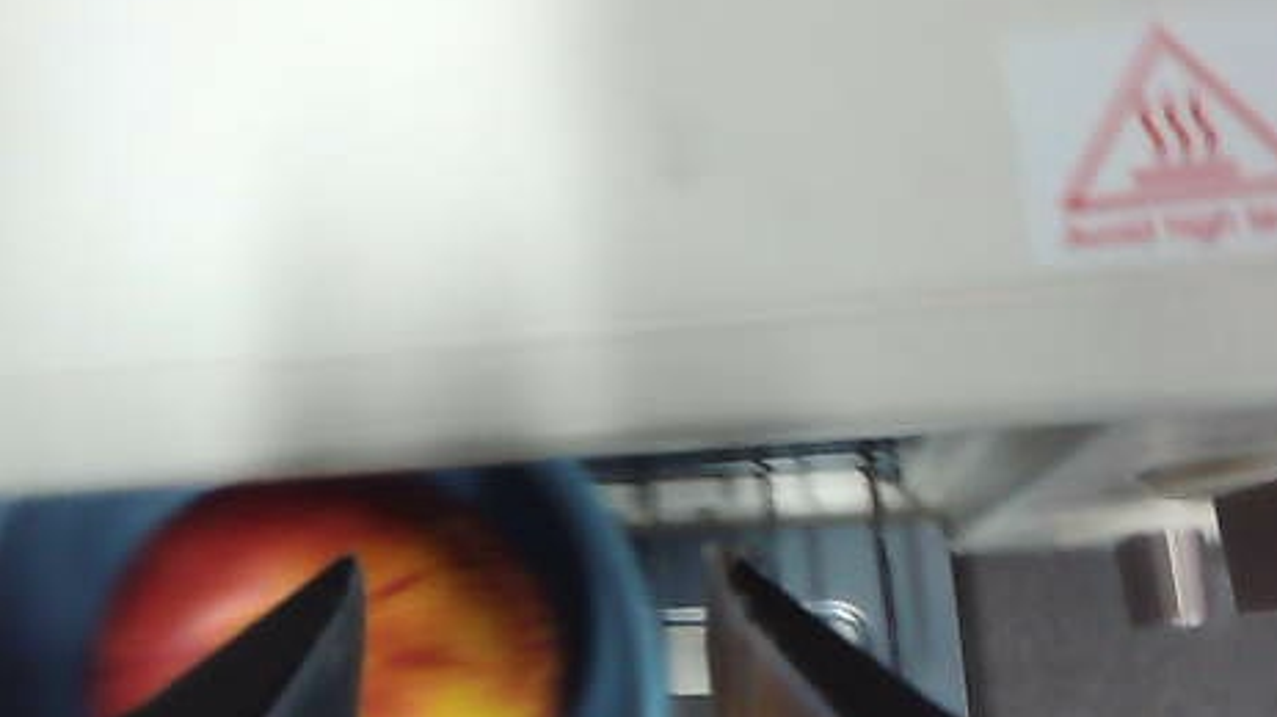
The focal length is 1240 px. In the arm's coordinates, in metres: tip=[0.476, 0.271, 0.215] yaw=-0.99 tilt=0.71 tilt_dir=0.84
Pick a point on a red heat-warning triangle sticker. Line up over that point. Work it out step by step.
Red heat-warning triangle sticker: at (1203, 128)
Where the gripper would land: (626, 637)
Gap right in the image ≈ 0.064 m
Gap up in the image ≈ 0.037 m
Image right, in the arm's axes = (cos(yaw), sin(yaw)) = (cos(-0.99), sin(-0.99)) = (0.549, -0.836)
Image up, in the arm's axes = (-sin(yaw), cos(yaw)) = (0.836, 0.549)
Move = gap right · image right + gap up · image up = 0.064 · (0.549, -0.836) + 0.037 · (0.836, 0.549) = (0.066, -0.033) m
Target = tip + move = (0.476, 0.271) + (0.066, -0.033) = (0.542, 0.238) m
Distance to move = √(0.066² + (-0.033)²) = 0.074 m
Lined up before moving (within 0.02 m)? 0.074 ≥ 0.02, so no
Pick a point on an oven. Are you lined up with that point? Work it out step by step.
Oven: at (332, 51)
Where the gripper would land: (626, 637)
Gap right in the image ≈ -0.018 m
Gap up in the image ≈ 0.053 m
Image right, in the arm's axes = (cos(yaw), sin(yaw)) = (cos(-0.99), sin(-0.99)) = (0.549, -0.836)
Image up, in the arm's axes = (-sin(yaw), cos(yaw)) = (0.836, 0.549)
Move = gap right · image right + gap up · image up = -0.018 · (0.549, -0.836) + 0.053 · (0.836, 0.549) = (0.034, 0.044) m
Target = tip + move = (0.476, 0.271) + (0.034, 0.044) = (0.510, 0.315) m
Distance to move = √(0.034² + 0.044²) = 0.056 m
Lined up (within 0.02 m)? 0.056 ≥ 0.02, so no
